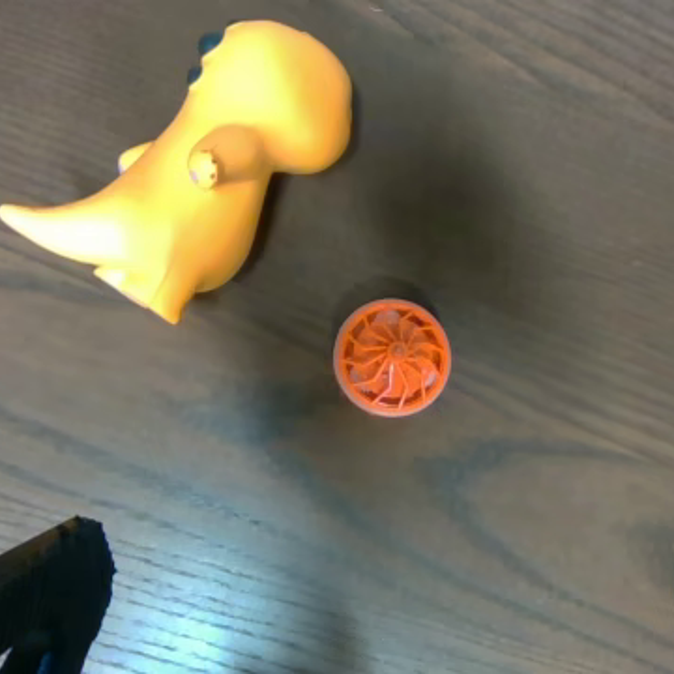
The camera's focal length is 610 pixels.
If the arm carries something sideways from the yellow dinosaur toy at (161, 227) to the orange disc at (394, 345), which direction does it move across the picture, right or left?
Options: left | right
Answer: right
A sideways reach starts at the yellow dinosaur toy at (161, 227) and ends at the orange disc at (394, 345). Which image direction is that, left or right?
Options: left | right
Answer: right
